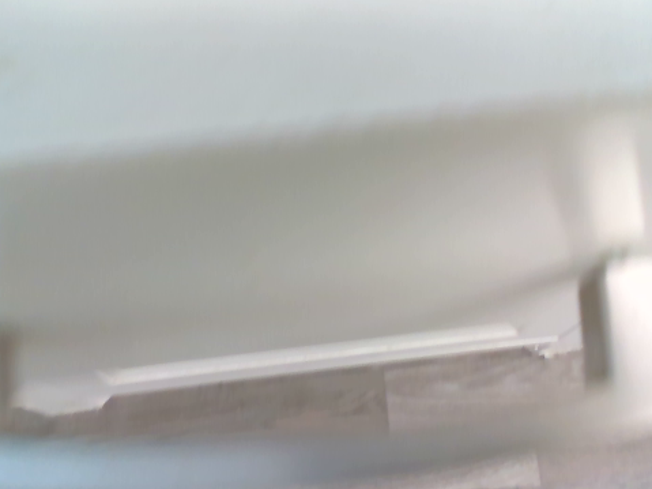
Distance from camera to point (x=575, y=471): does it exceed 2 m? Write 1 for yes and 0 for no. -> 0
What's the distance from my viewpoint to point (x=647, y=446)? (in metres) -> Approximately 0.903 m.
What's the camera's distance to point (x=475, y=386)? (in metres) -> About 0.923 m.
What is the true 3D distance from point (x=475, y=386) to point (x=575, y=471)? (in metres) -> Looks like 0.133 m.
